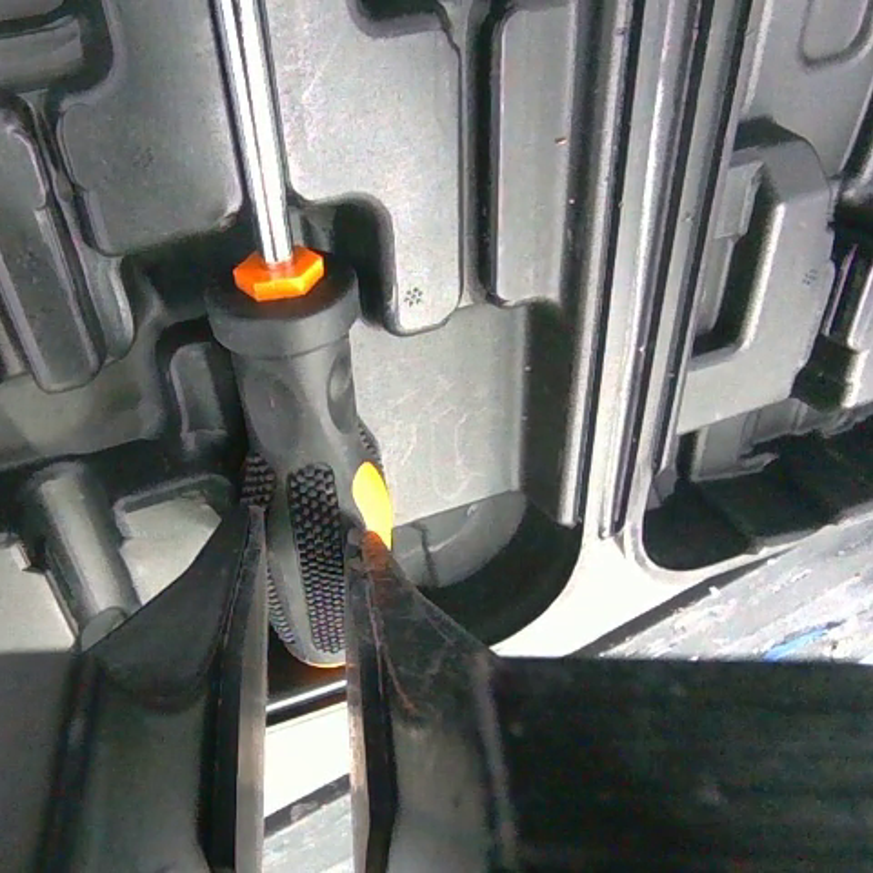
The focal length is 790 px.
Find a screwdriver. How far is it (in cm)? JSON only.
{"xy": [286, 301], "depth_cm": 12.4}
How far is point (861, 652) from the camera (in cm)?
33.8
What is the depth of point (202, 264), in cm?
13.3
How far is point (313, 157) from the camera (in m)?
0.12
